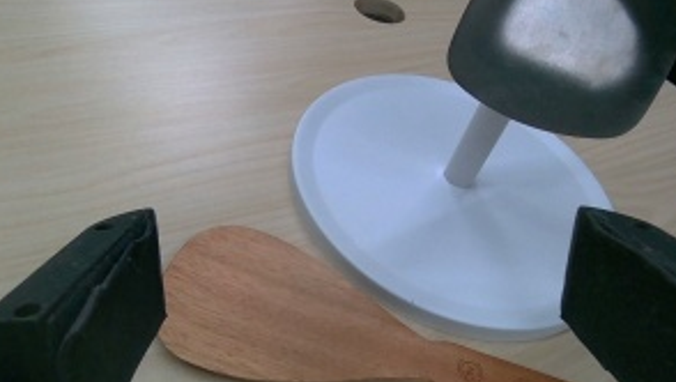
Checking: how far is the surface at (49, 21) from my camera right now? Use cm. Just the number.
33.7
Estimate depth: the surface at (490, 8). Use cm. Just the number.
20.4
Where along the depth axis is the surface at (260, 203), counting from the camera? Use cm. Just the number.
27.1
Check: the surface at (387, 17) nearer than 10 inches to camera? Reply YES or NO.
NO.
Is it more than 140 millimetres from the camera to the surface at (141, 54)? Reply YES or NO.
YES.
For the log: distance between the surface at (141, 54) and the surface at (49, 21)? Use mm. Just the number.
70
